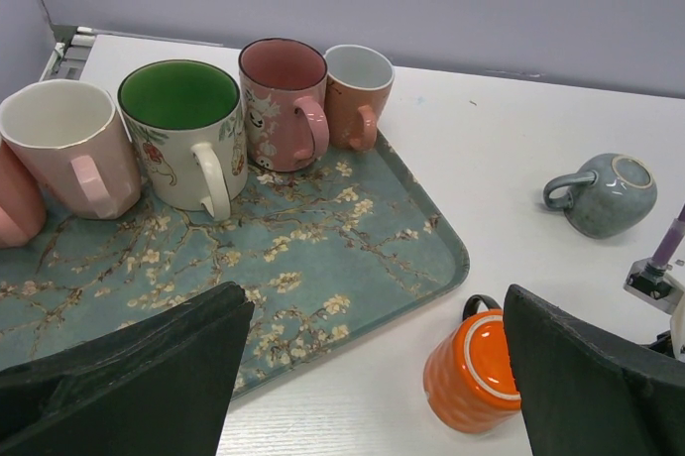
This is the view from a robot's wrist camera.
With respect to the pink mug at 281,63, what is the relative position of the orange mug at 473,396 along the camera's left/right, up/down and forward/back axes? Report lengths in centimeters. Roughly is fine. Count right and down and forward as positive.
(+18, +30, -12)

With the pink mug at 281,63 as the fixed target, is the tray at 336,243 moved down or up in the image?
up

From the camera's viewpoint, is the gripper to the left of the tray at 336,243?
No.

